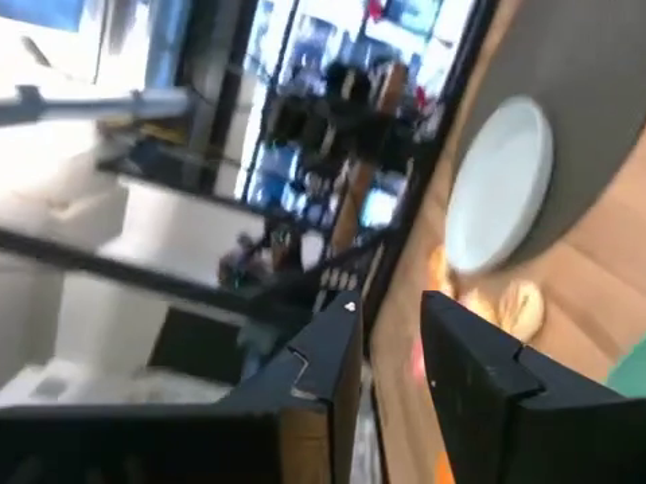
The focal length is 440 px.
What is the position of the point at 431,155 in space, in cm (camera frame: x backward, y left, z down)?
(-71.4, -18.1, -14.5)

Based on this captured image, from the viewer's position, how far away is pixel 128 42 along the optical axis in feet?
10.38

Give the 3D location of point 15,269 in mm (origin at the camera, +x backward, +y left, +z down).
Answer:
(-2872, 1920, 173)

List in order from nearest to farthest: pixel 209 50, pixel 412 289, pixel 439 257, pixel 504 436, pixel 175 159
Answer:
pixel 504 436, pixel 439 257, pixel 412 289, pixel 175 159, pixel 209 50

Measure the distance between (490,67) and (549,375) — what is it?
0.62 meters

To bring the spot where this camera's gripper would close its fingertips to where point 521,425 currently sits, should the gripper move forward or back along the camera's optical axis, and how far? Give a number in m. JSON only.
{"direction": "back", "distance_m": 0.053}

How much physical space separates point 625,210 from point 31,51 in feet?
9.78

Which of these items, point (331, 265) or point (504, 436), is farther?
point (331, 265)

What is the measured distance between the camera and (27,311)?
9.958 ft

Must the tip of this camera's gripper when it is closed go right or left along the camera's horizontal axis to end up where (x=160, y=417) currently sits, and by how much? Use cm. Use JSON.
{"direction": "left", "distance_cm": 3.2}

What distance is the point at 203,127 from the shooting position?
4.01 m

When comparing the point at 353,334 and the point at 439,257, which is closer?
the point at 353,334

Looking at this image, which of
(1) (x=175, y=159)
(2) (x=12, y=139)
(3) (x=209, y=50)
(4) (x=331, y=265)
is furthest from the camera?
(3) (x=209, y=50)

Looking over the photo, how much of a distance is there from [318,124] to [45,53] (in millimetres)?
2703

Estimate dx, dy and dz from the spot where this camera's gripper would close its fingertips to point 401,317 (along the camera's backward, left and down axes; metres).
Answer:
(-0.560, -0.104, 0.099)

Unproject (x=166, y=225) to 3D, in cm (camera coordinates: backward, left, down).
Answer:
(-296.0, 102.4, -11.2)

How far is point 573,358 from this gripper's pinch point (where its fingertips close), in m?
0.24

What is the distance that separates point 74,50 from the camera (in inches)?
109.01

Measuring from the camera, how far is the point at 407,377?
57.2cm

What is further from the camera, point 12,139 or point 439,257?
point 12,139

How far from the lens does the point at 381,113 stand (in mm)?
689

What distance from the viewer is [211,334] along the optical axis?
317.1 centimetres

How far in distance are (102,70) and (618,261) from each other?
136.13 inches

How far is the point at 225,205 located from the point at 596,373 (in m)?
2.83

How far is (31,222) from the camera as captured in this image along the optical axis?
2501 mm

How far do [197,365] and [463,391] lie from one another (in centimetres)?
336.7

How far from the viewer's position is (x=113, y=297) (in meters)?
3.11
